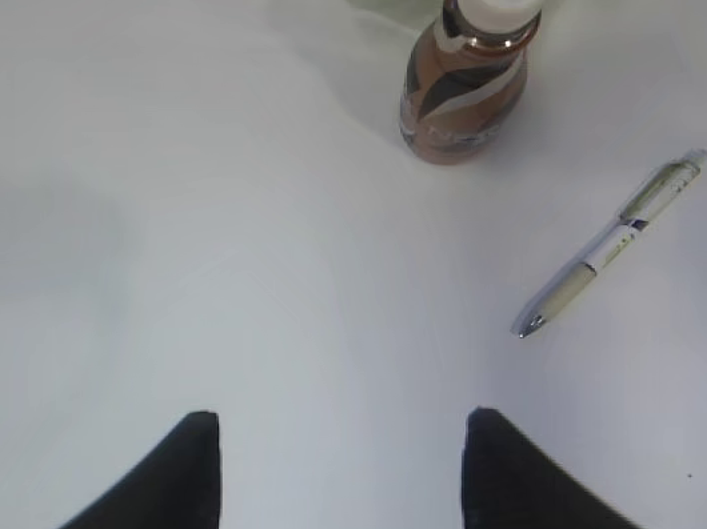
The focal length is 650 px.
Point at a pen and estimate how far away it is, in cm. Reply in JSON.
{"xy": [672, 176], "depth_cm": 37.3}
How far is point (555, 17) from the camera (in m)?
0.391
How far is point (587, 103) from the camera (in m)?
0.387
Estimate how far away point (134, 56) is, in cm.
39.9
